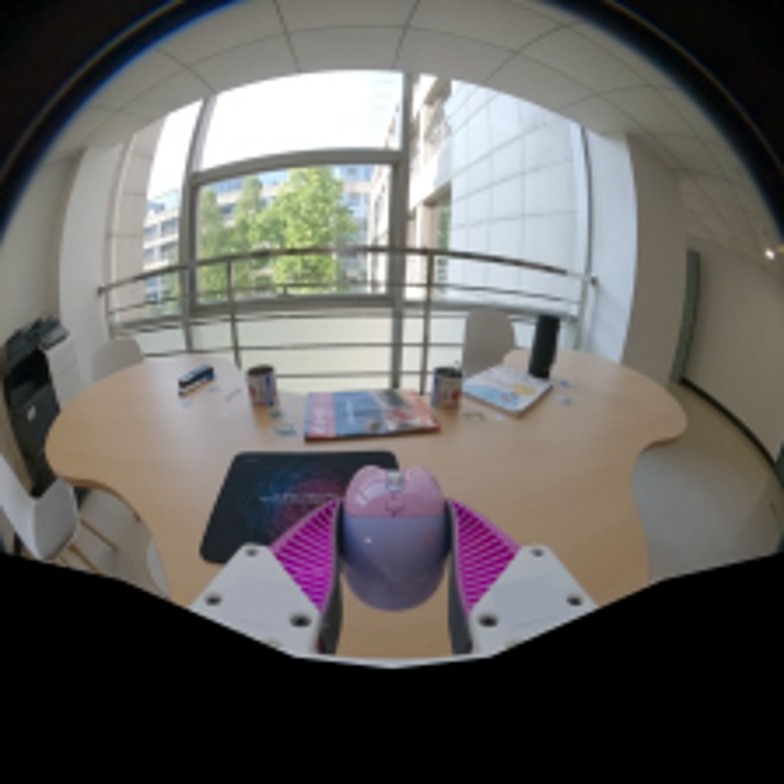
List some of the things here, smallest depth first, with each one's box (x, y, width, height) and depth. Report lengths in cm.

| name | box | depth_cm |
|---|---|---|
| black mouse pad | [200, 452, 199, 112] | 42.8 |
| mug | [245, 364, 31, 46] | 66.3 |
| magazine | [304, 388, 137, 53] | 68.3 |
| magazine | [462, 364, 91, 49] | 81.4 |
| black cylindrical bottle | [528, 315, 32, 63] | 88.0 |
| white chair | [462, 308, 52, 70] | 166.6 |

